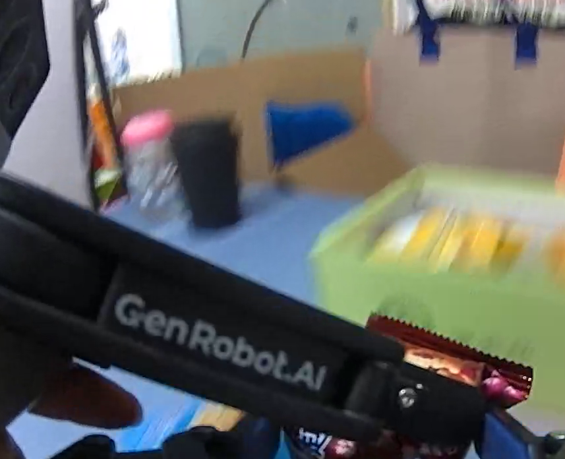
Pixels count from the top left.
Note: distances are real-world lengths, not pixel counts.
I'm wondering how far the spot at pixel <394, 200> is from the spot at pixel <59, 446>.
Going straight from the spot at pixel <59, 446> to the spot at pixel <394, 200> covers 29.7 cm.
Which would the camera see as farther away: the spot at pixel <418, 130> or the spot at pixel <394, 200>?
Between the spot at pixel <418, 130> and the spot at pixel <394, 200>, the object deeper in the scene is the spot at pixel <418, 130>.
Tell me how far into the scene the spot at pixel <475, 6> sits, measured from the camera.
Relative to the camera, the spot at pixel <475, 6> sits at a depth of 99.1 cm.
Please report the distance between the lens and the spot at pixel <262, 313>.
The distance from the camera to the spot at pixel <262, 313> comes out to 7.7 cm.
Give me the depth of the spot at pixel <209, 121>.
The camera is separated from the spot at pixel <209, 121> by 56.8 cm.
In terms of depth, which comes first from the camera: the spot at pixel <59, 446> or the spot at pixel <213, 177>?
From the camera's viewpoint, the closer of the spot at pixel <59, 446> and the spot at pixel <213, 177> is the spot at pixel <59, 446>.
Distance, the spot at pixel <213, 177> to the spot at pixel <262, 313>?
The direct distance between the spot at pixel <213, 177> and the spot at pixel <262, 313> works out to 48.7 cm.
